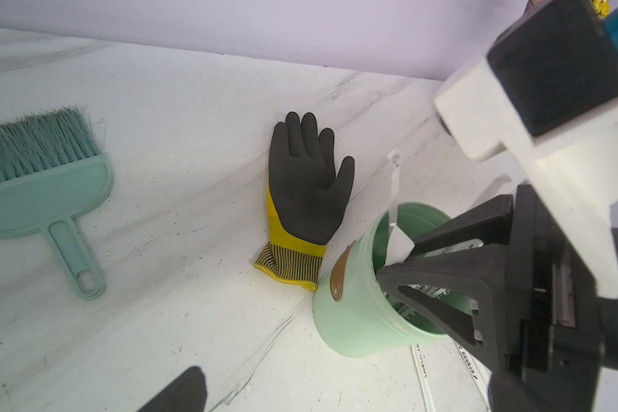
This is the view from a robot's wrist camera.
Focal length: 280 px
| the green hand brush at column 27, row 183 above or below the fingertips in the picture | above |
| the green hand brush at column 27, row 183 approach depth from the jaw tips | 19.1cm |
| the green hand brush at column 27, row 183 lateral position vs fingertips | left: 30.4cm |
